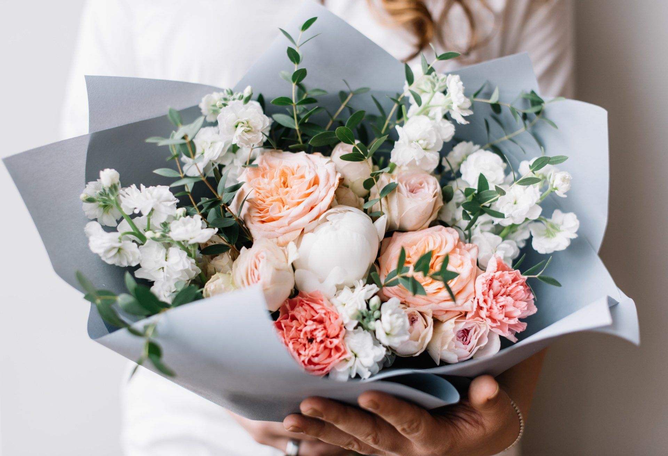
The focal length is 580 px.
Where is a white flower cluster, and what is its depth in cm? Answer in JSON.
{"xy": [508, 205], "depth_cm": 47.5}
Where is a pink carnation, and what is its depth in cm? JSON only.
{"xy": [312, 332], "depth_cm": 41.1}
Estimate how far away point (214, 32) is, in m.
0.677
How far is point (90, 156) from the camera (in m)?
0.473
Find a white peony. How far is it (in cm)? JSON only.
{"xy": [336, 250], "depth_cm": 41.9}
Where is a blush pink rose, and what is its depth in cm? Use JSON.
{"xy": [286, 193], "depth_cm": 45.0}
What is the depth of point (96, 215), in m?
0.449
